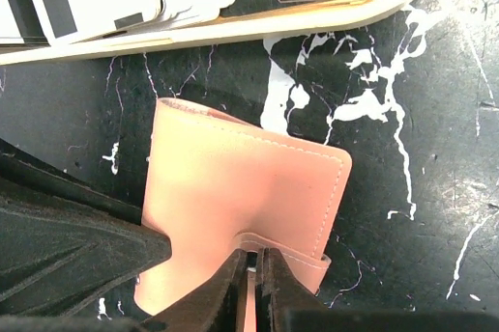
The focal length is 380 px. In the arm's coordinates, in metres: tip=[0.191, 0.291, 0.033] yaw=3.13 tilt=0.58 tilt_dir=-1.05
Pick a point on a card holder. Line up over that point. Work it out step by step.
Card holder: pixel (230, 184)
Going straight down, the gripper lands at: (254, 252)
Error right in the picture ≈ -0.010 m
Error up in the picture ≈ 0.027 m
Picture right, in the arm's axes = (cos(yaw), sin(yaw)) = (cos(3.13), sin(3.13)) = (-1.000, 0.012)
Picture up, in the arm's axes = (-sin(yaw), cos(yaw)) = (-0.012, -1.000)
Move = error right * picture right + error up * picture up = -0.010 * (-1.000, 0.012) + 0.027 * (-0.012, -1.000) = (0.010, -0.027) m
New position = tip + move = (0.191, 0.291) + (0.010, -0.027) = (0.201, 0.264) m
Length of the move = sqrt(0.010^2 + (-0.027)^2) = 0.029 m
Lined up before moving (within 0.02 m)? 0.029 >= 0.02, so no
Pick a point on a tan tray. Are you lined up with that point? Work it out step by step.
Tan tray: pixel (351, 13)
Going straight down, the gripper lands at: (254, 252)
Error right in the picture ≈ 0.034 m
Error up in the picture ≈ 0.082 m
Picture right, in the arm's axes = (cos(yaw), sin(yaw)) = (cos(3.13), sin(3.13)) = (-1.000, 0.012)
Picture up, in the arm's axes = (-sin(yaw), cos(yaw)) = (-0.012, -1.000)
Move = error right * picture right + error up * picture up = 0.034 * (-1.000, 0.012) + 0.082 * (-0.012, -1.000) = (-0.035, -0.082) m
New position = tip + move = (0.191, 0.291) + (-0.035, -0.082) = (0.156, 0.209) m
Length of the move = sqrt((-0.035)^2 + (-0.082)^2) = 0.089 m
Lined up (within 0.02 m)? 0.089 >= 0.02, so no
